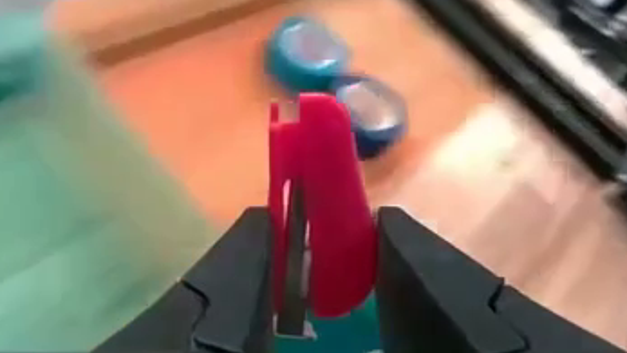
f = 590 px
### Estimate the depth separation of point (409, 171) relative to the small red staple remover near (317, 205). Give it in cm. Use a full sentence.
Measured from the camera, point (409, 171) sits behind the small red staple remover near (317, 205) by 35.1cm.

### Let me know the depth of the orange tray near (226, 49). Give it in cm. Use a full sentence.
The z-distance from the camera to the orange tray near (226, 49) is 43.0cm.

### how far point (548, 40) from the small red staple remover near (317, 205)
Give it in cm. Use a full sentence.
The segment joining point (548, 40) and the small red staple remover near (317, 205) has a length of 64.1cm.

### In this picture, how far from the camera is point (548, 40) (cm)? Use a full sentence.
The distance from the camera to point (548, 40) comes out to 66.5cm.

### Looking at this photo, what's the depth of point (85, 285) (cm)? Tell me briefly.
From the lens, point (85, 285) is about 28.8cm away.

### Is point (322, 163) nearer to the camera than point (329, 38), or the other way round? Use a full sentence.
The nearer to the camera, of point (329, 38) and point (322, 163), is point (322, 163).

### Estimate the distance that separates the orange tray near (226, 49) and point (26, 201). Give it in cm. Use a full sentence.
A string stretched from the orange tray near (226, 49) to point (26, 201) would measure 19.2cm.

